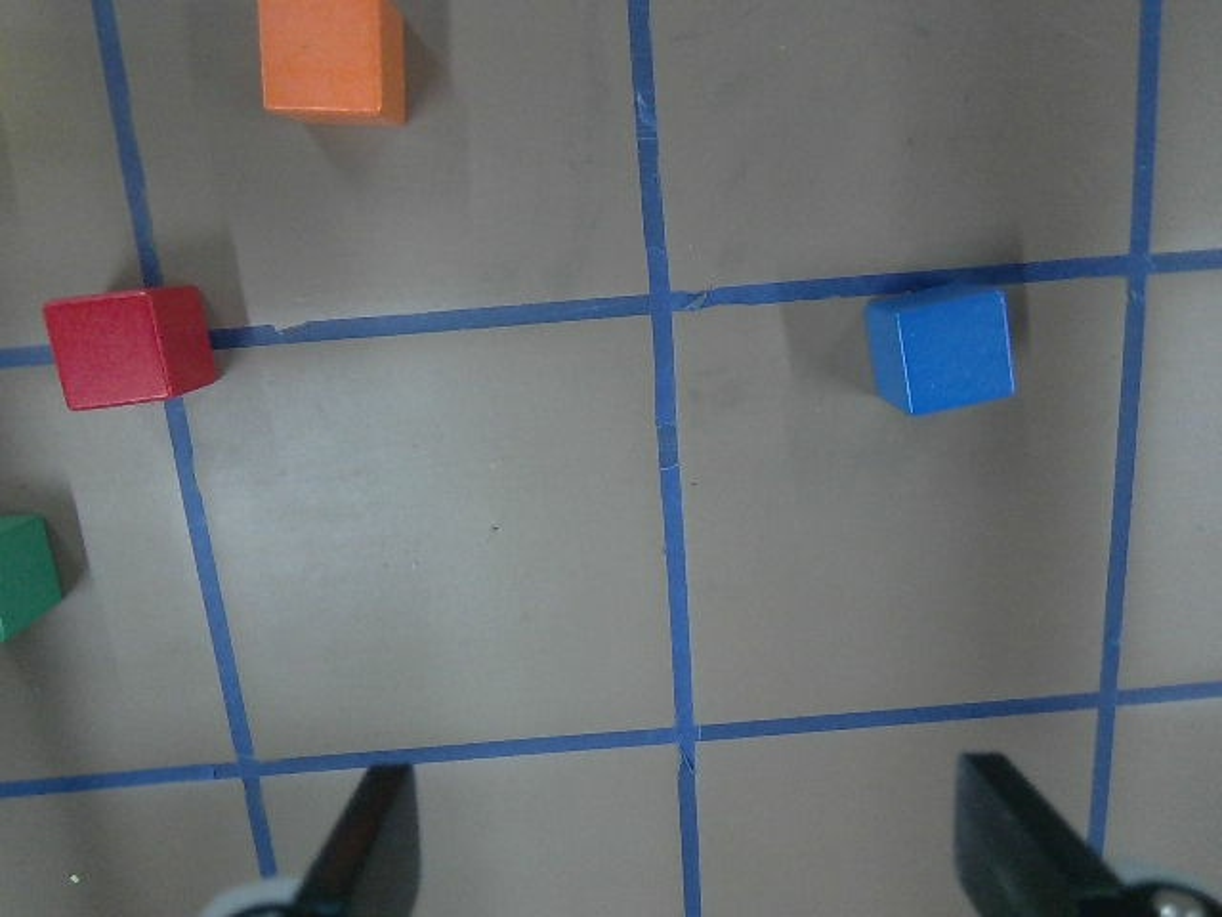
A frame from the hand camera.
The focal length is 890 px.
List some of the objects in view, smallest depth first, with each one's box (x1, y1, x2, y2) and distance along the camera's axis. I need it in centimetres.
1. orange cube: [258, 0, 407, 124]; 36.2 cm
2. red cube: [44, 287, 218, 411]; 38.7 cm
3. blue cube: [865, 287, 1016, 415]; 39.3 cm
4. green cube: [0, 516, 61, 642]; 44.1 cm

